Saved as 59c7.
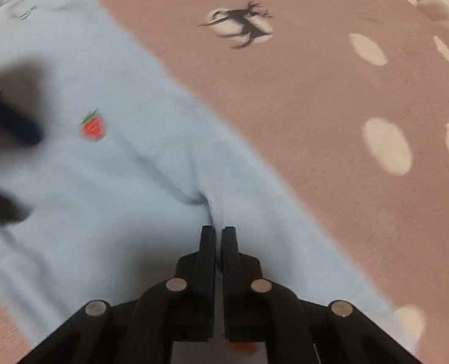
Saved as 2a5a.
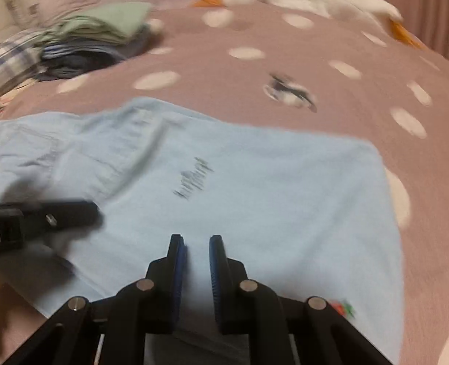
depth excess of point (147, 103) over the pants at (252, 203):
5.6cm
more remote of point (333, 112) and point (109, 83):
Point (109, 83)
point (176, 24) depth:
46.9cm
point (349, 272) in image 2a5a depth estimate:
10.9cm
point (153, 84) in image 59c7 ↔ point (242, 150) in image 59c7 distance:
7.3cm
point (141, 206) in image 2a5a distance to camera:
14.5cm
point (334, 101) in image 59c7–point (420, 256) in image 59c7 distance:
16.7cm
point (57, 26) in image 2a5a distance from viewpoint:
28.7cm
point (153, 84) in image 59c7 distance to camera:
15.8cm
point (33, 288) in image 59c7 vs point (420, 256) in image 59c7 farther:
Point (420, 256) in image 59c7
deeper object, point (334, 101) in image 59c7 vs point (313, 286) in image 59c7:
Point (334, 101) in image 59c7
